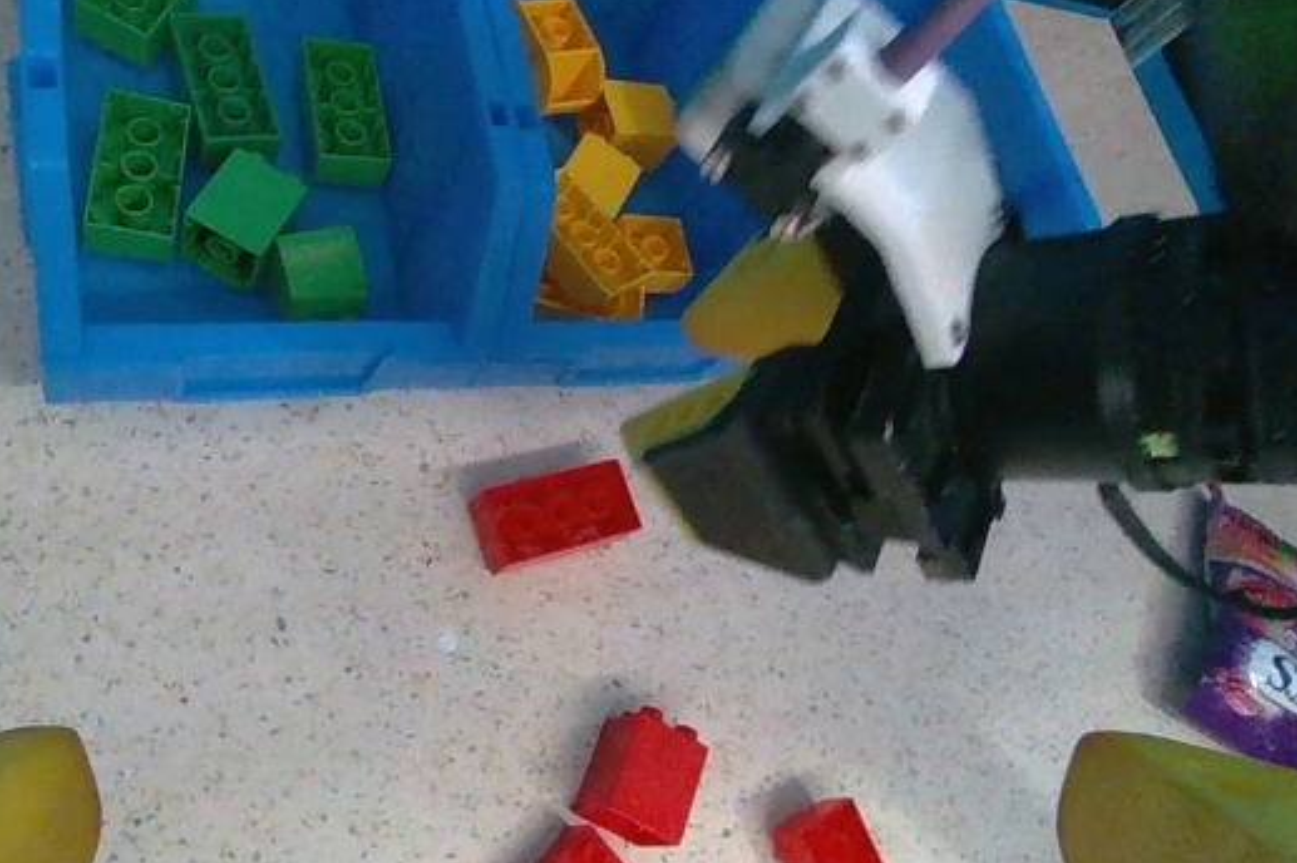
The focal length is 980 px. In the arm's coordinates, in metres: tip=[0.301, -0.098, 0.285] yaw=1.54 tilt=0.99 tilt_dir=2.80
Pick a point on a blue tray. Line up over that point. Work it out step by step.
Blue tray: at (262, 357)
Spot straight below the gripper: (219, 857)
Gap right in the picture ≈ -0.017 m (measured in the arm's xy plane; from this camera angle, the point appears right of the landing spot)
Gap up in the picture ≈ 0.156 m
Picture right, in the arm's axes = (cos(yaw), sin(yaw)) = (cos(1.54), sin(1.54)) = (0.031, 1.000)
Picture up, in the arm's axes = (-sin(yaw), cos(yaw)) = (-1.000, 0.031)
Move = gap right * picture right + gap up * picture up = -0.017 * (0.031, 1.000) + 0.156 * (-1.000, 0.031) = (-0.157, -0.012) m
Goal = tip + move = (0.301, -0.098) + (-0.157, -0.012) = (0.144, -0.110) m
Distance to move = sqrt((-0.157)^2 + (-0.012)^2) = 0.157 m
Already lined up (within 0.02 m)? 0.157 >= 0.02, so no
